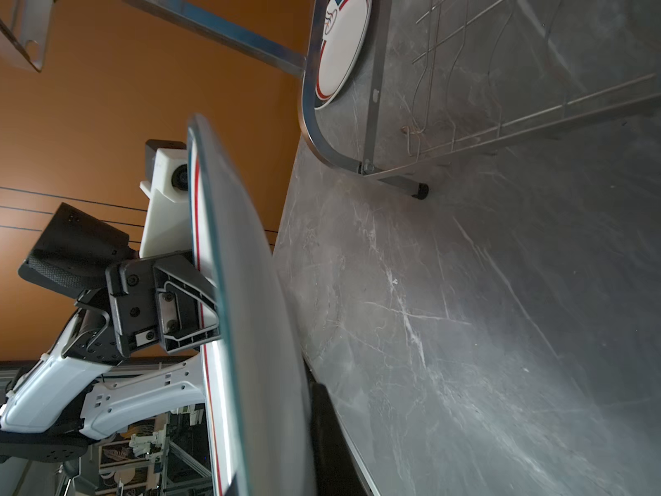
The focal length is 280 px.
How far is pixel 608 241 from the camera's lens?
189 mm

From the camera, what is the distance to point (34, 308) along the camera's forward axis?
1.760 feet

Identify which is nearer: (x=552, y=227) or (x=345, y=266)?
(x=552, y=227)

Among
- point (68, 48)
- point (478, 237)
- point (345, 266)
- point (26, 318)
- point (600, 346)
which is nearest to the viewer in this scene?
point (600, 346)

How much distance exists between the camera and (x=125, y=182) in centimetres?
54.4

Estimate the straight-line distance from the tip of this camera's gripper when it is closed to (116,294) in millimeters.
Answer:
164

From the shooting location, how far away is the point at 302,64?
0.752 ft

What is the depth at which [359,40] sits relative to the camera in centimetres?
44.4

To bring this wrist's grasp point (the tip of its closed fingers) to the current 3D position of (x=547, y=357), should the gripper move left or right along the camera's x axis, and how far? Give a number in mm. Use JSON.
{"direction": "right", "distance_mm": 156}

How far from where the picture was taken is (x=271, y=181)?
0.676 m

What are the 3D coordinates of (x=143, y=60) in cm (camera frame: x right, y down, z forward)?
(-36.7, -34.3, 49.4)

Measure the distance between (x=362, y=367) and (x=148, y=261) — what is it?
27.6 centimetres

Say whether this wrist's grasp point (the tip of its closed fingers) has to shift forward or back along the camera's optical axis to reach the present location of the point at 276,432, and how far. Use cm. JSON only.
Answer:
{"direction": "back", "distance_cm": 2.9}

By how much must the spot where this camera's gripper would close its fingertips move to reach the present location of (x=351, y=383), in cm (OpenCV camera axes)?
(3.7, 11.7, 27.9)

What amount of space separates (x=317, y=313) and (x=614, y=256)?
0.357 meters

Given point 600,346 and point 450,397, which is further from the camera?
point 450,397

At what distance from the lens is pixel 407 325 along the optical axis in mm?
308

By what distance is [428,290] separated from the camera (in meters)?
0.292

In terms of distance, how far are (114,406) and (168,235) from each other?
1.058 feet

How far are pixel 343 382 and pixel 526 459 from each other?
0.705ft

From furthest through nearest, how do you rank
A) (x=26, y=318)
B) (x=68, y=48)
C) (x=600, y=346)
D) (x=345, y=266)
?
1. (x=26, y=318)
2. (x=68, y=48)
3. (x=345, y=266)
4. (x=600, y=346)

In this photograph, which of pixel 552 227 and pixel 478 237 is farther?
pixel 478 237

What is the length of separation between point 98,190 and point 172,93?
248mm

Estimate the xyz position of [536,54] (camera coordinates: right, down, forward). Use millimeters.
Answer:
(156, -140, 232)

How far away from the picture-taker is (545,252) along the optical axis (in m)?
0.214

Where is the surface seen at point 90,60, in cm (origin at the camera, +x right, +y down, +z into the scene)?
(-45.0, -32.8, 45.9)

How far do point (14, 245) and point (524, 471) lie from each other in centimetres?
83.4
